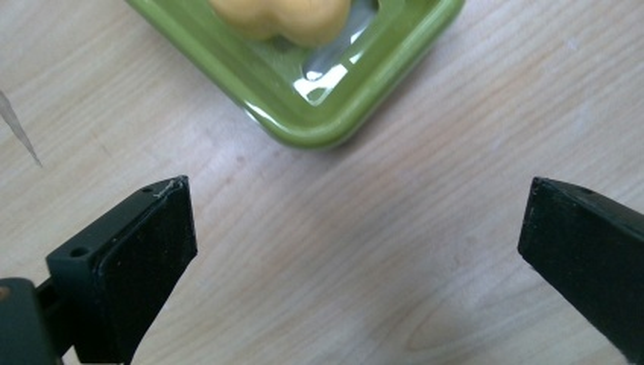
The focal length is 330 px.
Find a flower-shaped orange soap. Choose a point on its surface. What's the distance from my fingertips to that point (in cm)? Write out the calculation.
Where the fingertips would meet: at (351, 188), depth ~ 11.2 cm
Flower-shaped orange soap: at (307, 20), depth ~ 11.2 cm
Ahead = object depth - fingertip depth = 11.2 - 11.2 = 0.0 cm
Right of the fingertips ~ -1.5 cm
Down from the fingertips ~ -5.7 cm
Total distance = sqrt(ahead**2 + right**2 + down**2) = sqrt(0.0**2 + (-1.5)**2 + (-5.7)**2) = 5.9 cm
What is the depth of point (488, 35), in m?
0.140
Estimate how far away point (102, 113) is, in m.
0.163
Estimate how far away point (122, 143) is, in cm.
16.4
